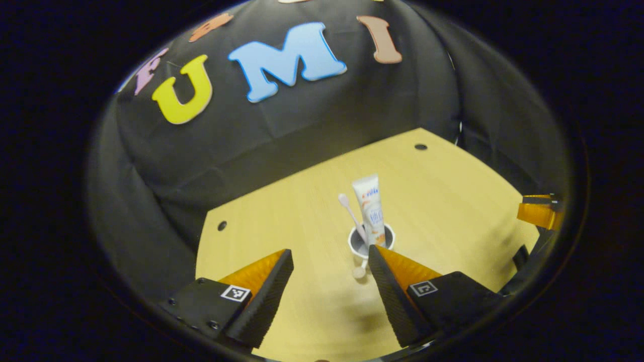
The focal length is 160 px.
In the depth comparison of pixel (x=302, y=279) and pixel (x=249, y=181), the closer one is pixel (x=302, y=279).
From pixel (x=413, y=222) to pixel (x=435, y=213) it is 6 cm.
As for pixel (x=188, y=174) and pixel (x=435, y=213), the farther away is pixel (x=188, y=174).
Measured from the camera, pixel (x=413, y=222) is 31 cm away.
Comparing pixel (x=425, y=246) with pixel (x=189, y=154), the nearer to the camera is pixel (x=425, y=246).
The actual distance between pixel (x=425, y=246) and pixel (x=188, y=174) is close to 93 cm.
